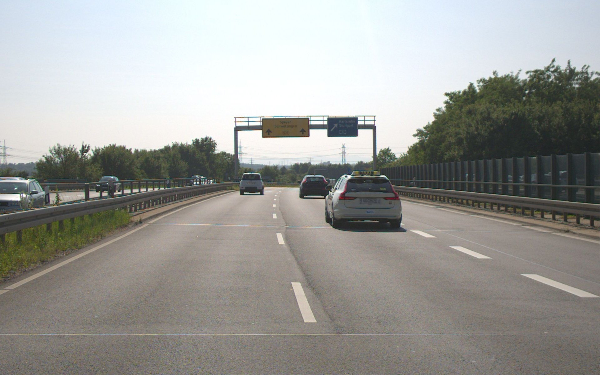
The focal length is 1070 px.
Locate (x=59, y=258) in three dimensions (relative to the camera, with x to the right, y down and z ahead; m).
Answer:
(-4.05, 1.27, 18.19)

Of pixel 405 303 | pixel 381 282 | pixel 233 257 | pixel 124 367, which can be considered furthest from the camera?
pixel 233 257

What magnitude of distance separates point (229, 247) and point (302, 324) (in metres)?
10.9

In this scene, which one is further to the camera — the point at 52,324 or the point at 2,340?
the point at 52,324

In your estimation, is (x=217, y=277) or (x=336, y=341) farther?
(x=217, y=277)

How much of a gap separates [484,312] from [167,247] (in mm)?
10511

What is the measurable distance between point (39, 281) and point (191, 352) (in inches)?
244

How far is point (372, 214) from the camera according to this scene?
2738 cm

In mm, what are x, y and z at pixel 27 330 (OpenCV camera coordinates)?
(-2582, 1393, 10221)

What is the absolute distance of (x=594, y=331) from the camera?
1054 cm

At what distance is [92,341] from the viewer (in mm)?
9559

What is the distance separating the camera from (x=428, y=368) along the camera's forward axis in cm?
837

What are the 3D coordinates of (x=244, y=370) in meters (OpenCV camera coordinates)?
(-0.41, 1.44, 8.31)

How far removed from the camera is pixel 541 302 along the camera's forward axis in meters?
13.0

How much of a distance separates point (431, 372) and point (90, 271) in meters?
9.03

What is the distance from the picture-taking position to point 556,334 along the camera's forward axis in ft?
33.9

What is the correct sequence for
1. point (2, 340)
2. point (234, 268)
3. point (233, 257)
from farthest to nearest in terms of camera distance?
point (233, 257) > point (234, 268) > point (2, 340)

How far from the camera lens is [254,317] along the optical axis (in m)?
11.2

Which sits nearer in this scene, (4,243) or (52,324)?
(52,324)

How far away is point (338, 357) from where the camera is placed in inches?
349

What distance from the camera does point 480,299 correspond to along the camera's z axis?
13157 mm

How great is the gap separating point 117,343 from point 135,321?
4.67 feet

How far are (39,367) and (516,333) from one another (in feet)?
14.9
